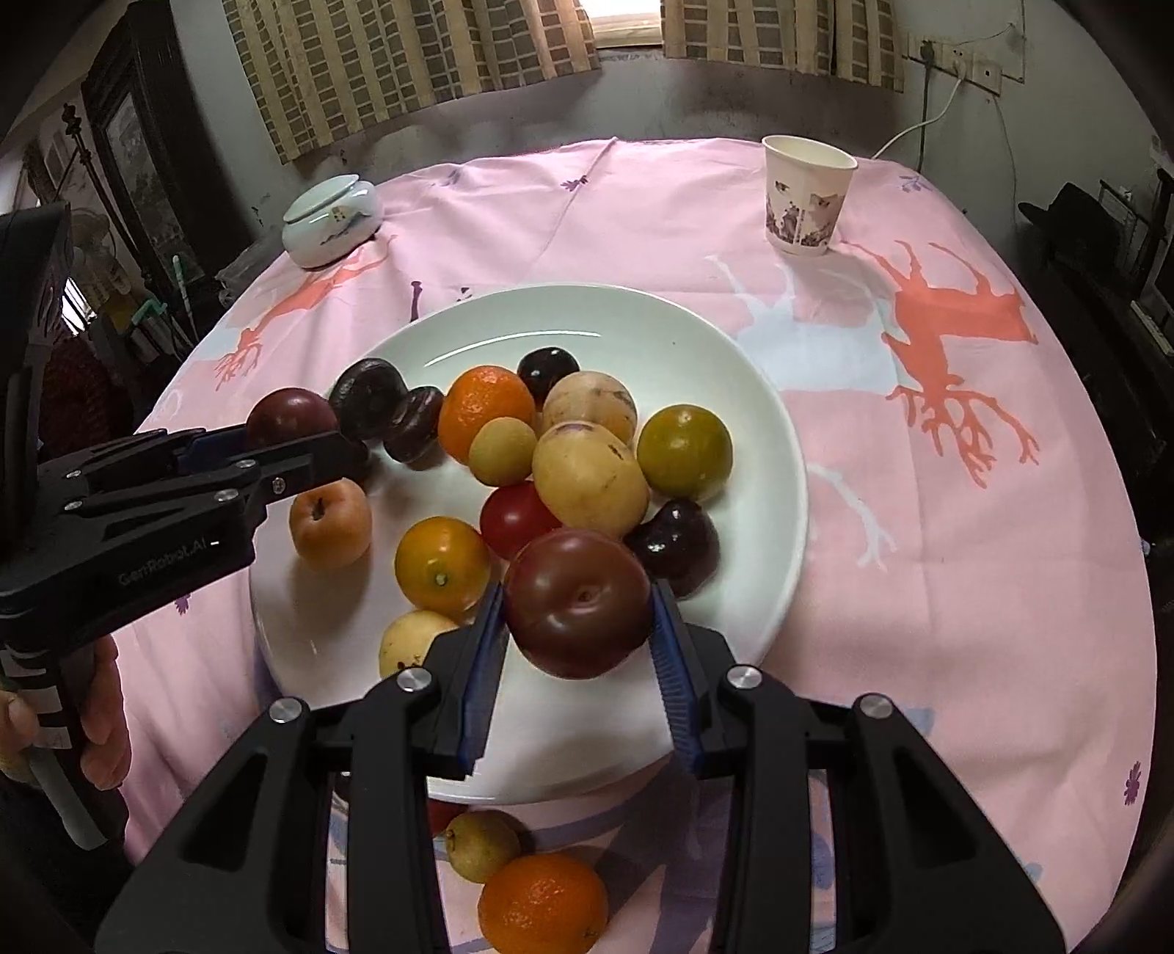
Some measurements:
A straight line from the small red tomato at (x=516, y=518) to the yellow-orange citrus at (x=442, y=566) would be thirty-four millimetres long.
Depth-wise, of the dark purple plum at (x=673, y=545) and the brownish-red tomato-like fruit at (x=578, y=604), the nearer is the brownish-red tomato-like fruit.
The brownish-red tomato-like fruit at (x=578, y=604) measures thirty-six millimetres across.
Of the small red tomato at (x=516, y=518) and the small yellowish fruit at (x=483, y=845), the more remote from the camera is the small red tomato.
